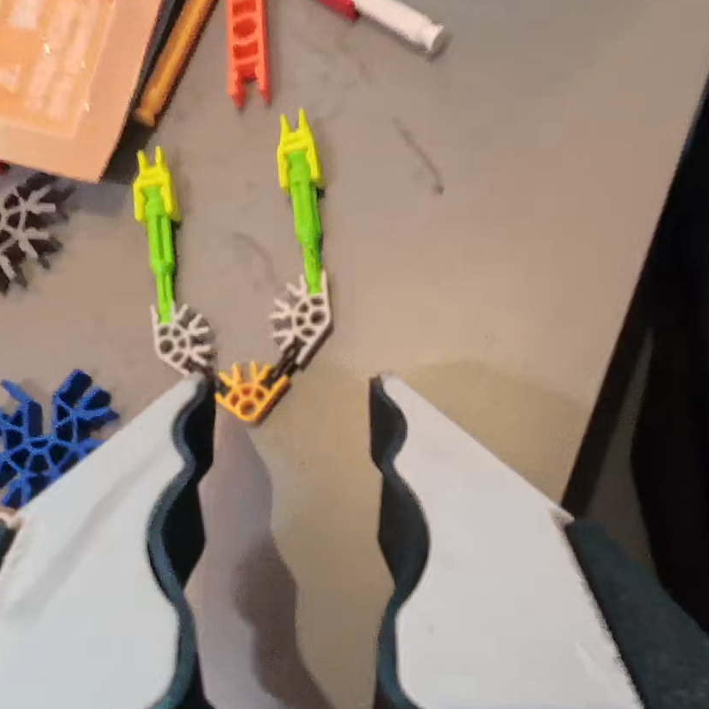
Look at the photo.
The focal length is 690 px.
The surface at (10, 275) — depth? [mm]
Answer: 181
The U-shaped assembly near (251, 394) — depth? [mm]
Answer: 162
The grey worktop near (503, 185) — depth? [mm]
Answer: 174
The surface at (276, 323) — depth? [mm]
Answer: 168
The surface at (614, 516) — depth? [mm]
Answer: 158
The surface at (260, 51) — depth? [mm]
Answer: 191
